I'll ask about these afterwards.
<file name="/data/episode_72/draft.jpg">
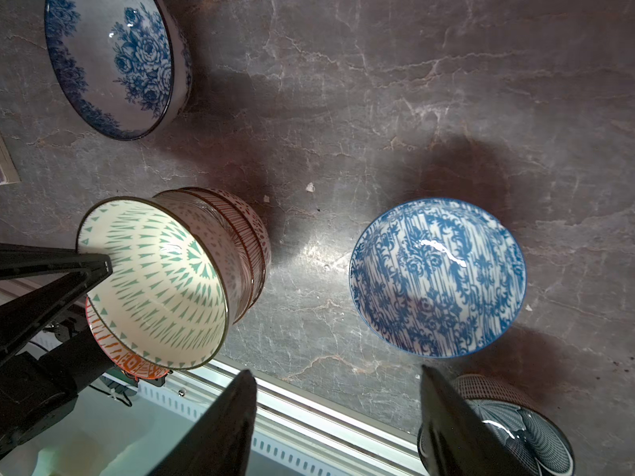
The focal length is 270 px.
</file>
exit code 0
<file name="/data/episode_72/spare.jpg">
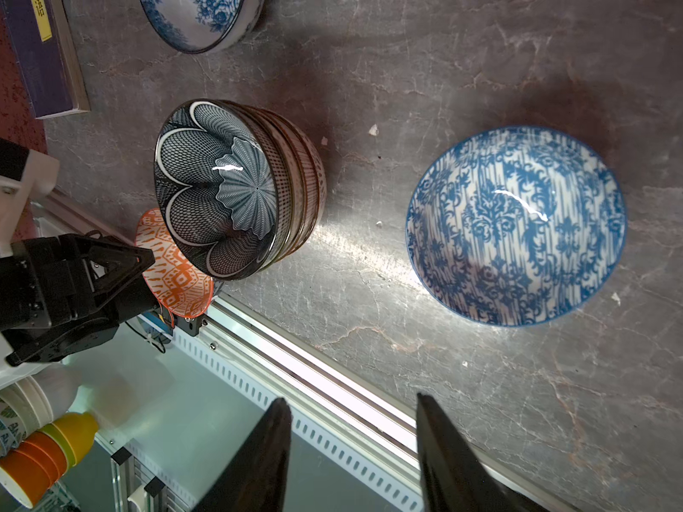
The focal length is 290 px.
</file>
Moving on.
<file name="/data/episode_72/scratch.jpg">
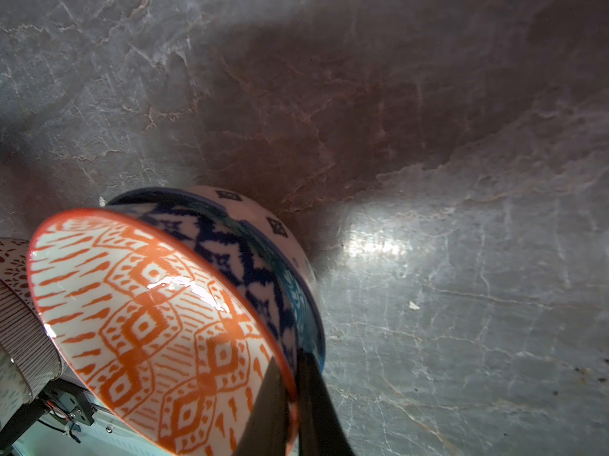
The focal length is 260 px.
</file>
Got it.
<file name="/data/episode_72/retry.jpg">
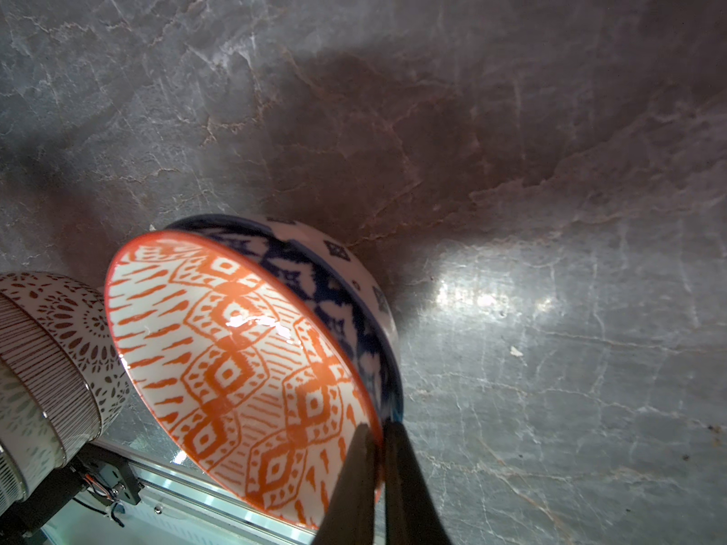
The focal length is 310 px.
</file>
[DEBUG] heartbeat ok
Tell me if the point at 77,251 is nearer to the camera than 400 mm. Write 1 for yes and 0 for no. 1
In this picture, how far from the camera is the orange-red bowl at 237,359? 159 mm
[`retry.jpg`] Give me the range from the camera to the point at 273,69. 131 mm
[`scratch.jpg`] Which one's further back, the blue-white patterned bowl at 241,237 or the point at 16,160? the point at 16,160
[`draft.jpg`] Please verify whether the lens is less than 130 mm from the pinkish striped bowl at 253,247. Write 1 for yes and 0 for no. 0
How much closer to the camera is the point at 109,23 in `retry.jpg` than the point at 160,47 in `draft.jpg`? 95 mm
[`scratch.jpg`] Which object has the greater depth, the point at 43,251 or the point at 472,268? the point at 472,268
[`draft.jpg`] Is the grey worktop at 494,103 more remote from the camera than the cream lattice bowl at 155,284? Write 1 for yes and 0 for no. 0
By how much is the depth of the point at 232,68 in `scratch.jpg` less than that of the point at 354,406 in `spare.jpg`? 223 mm
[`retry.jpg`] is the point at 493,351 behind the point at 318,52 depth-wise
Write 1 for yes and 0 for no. 1
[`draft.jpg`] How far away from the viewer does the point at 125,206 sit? 187 mm
